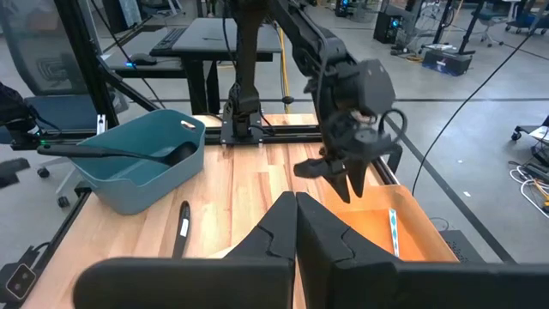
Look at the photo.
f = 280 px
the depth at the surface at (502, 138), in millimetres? Around 2576 millimetres.
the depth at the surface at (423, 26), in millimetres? Around 4962 millimetres.
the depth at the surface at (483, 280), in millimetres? Around 34 millimetres.
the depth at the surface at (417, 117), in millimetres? Around 2875 millimetres.
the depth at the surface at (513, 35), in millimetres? Around 5406 millimetres.
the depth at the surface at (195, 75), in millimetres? Around 1215 millimetres.
